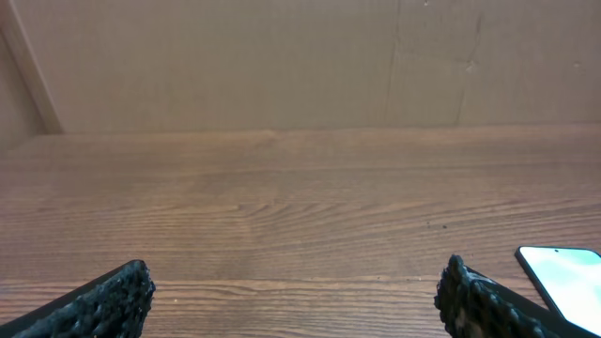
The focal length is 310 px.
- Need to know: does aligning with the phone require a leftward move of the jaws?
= no
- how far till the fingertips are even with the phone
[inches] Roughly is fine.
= 6
